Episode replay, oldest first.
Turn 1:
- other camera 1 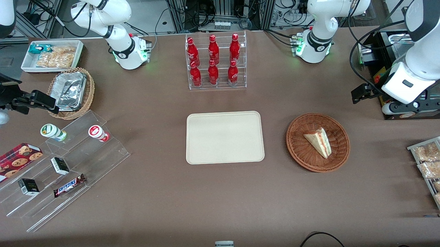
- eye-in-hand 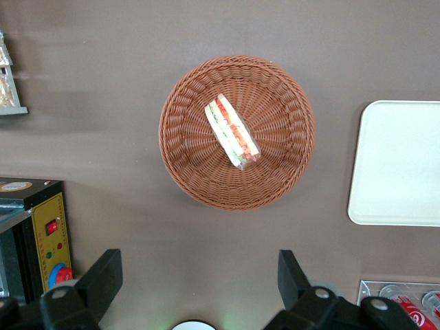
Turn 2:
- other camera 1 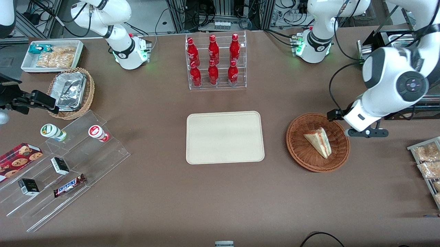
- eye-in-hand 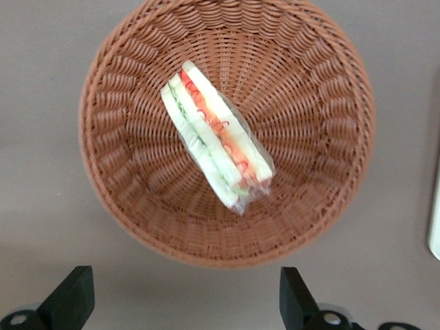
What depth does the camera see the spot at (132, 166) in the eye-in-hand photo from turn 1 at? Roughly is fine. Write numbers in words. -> Five hundred eighty-two millimetres
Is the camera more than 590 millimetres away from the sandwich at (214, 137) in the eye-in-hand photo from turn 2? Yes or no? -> No
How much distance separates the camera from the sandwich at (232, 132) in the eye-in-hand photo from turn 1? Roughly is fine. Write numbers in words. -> Four hundred fifty-seven millimetres
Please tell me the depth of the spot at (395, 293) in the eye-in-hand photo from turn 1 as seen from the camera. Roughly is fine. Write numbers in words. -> Six hundred eighteen millimetres
